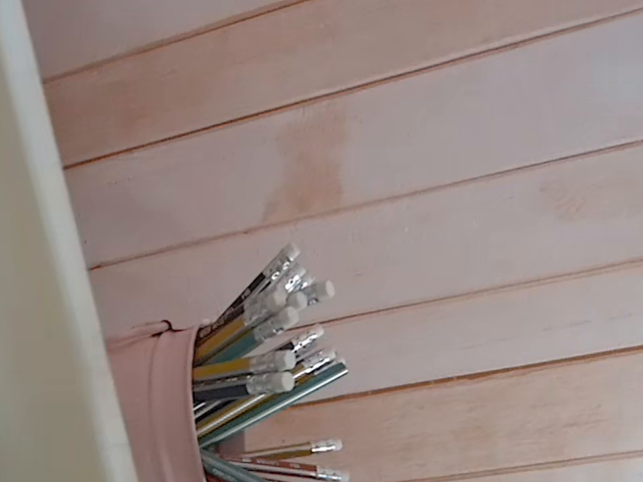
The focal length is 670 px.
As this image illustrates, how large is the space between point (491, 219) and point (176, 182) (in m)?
0.204

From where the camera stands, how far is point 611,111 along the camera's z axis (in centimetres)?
44.6

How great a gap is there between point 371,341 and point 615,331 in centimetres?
15.2

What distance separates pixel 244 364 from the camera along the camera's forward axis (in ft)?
0.898

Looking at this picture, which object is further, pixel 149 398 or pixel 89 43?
pixel 89 43

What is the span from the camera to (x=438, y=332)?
0.461 meters

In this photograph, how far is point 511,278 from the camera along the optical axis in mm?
457

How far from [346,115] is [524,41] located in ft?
0.351

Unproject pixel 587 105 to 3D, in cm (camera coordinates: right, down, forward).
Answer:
(15.1, -6.9, 44.6)

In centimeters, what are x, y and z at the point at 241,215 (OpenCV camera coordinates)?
(-5.6, -1.4, 45.5)

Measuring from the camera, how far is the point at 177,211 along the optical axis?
45.7cm

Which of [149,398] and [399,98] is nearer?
[149,398]

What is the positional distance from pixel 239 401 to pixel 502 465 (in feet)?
0.845

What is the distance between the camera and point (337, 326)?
460 mm

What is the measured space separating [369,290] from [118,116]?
0.198m

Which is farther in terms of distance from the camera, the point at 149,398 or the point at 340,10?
the point at 340,10

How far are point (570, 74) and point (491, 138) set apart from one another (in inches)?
2.05

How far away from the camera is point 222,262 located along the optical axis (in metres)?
0.459

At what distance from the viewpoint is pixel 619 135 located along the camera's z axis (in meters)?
0.448

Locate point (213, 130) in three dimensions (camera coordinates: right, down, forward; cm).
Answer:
(-7.3, -6.4, 45.0)

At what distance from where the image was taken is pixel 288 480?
0.317 meters
